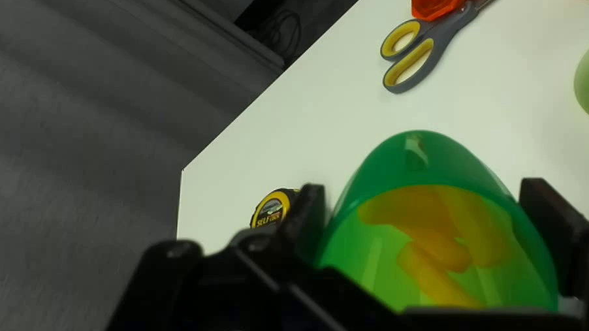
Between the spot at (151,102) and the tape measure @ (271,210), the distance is 1.181 meters.
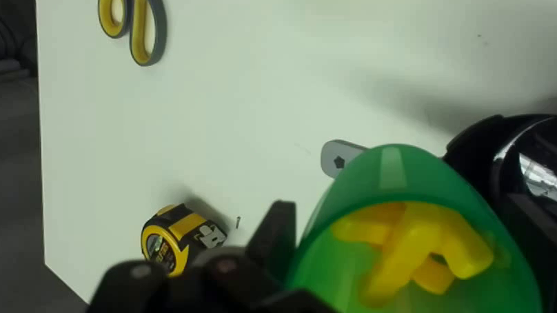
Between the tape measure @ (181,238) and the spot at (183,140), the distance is 0.095 meters.
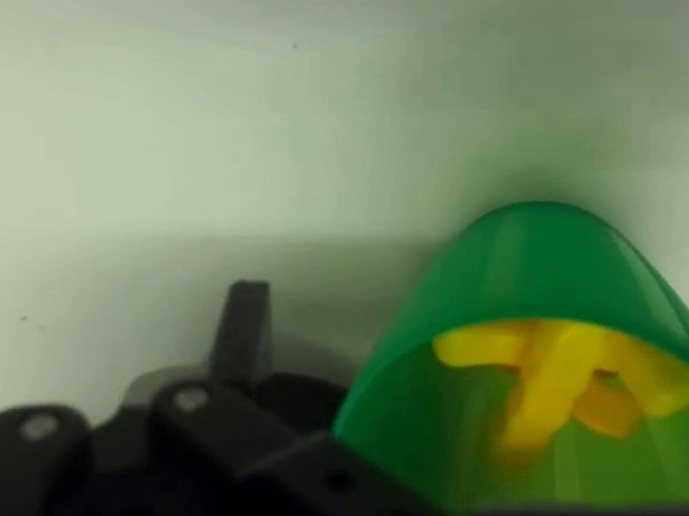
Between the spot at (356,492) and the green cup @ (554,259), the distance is 0.093 meters.
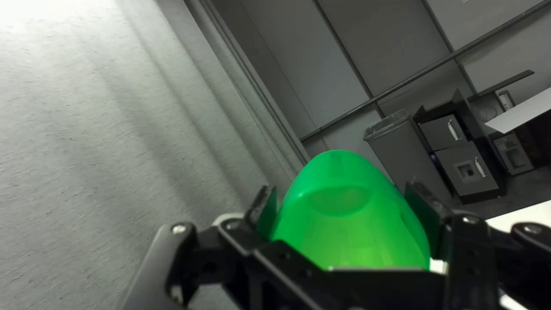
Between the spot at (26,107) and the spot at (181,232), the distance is 1.257 meters.
